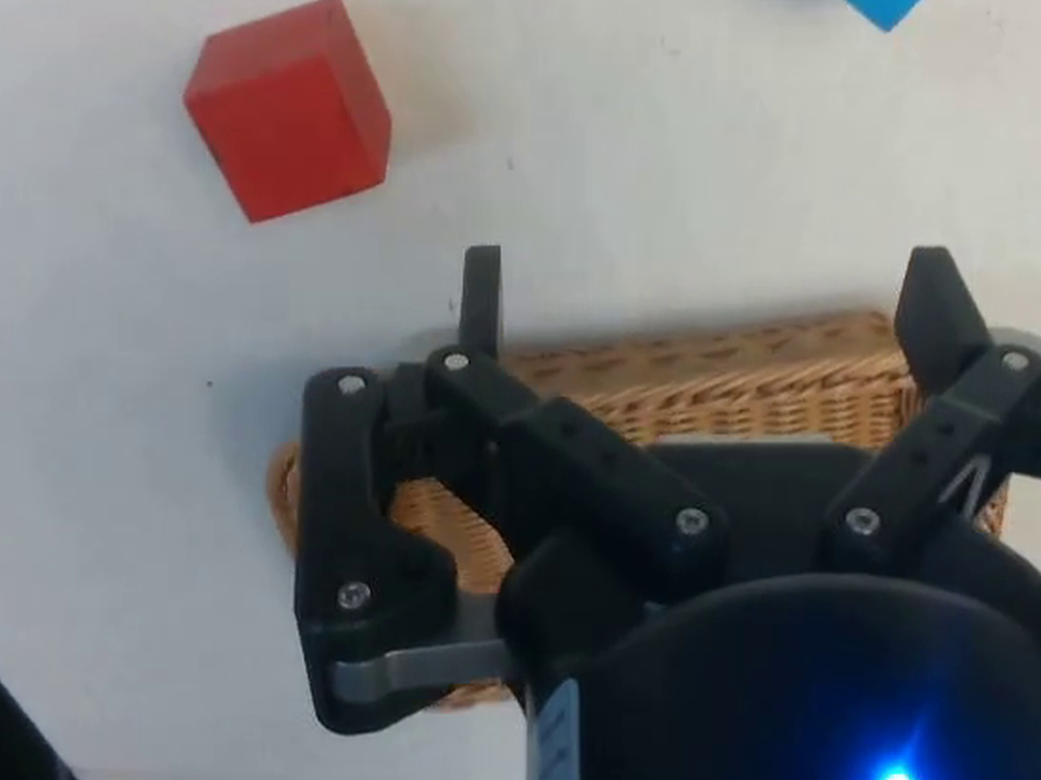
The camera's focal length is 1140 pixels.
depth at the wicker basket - 17 in
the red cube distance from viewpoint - 14 in
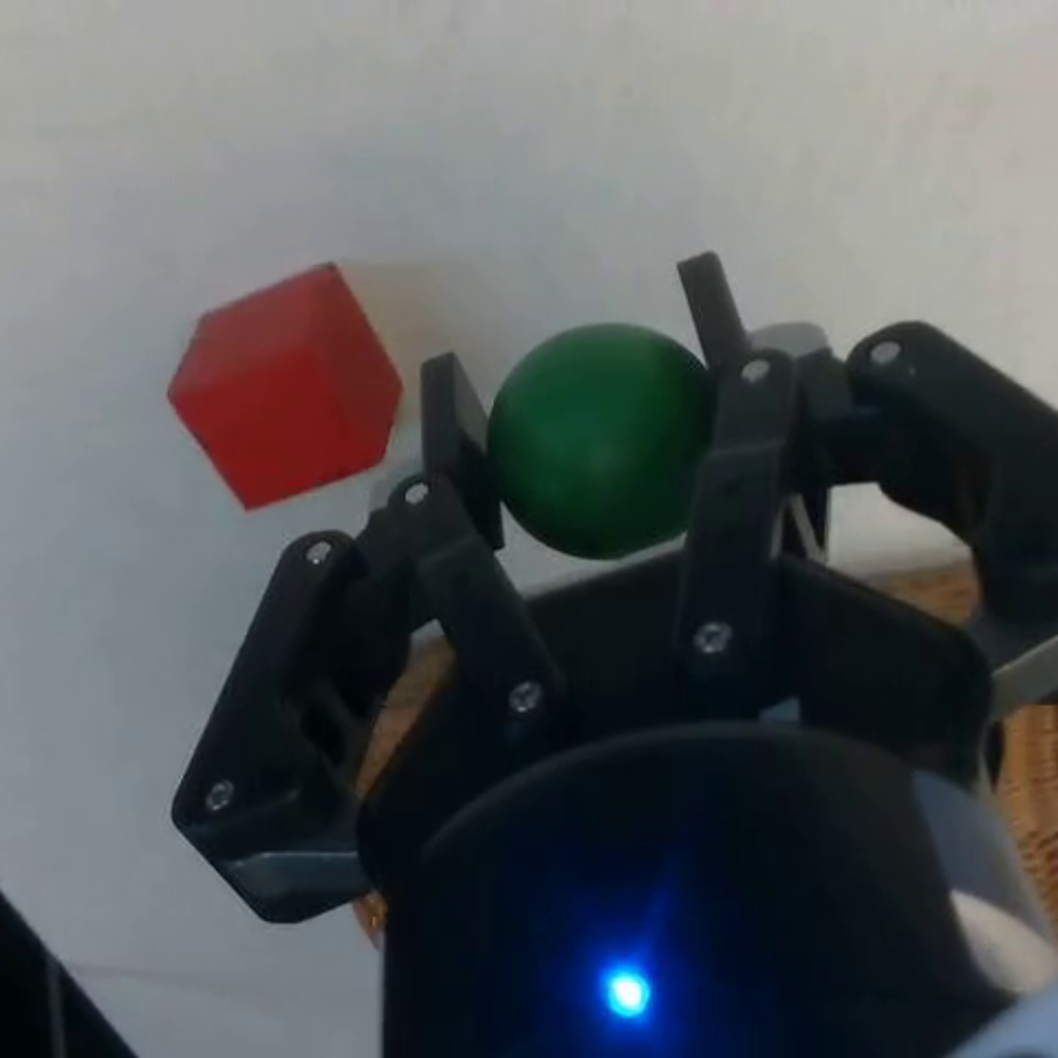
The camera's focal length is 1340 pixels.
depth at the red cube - 15 in
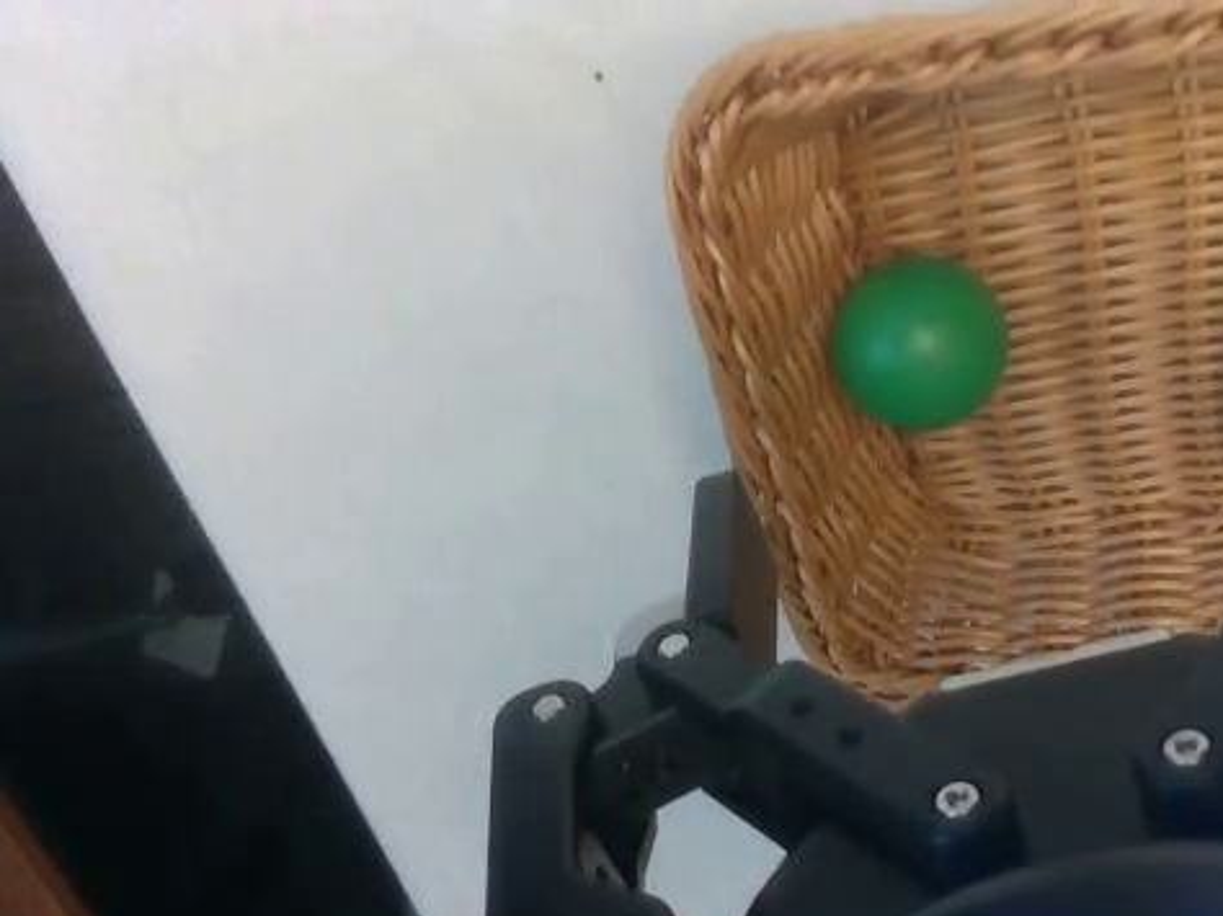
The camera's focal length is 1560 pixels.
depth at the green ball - 15 in
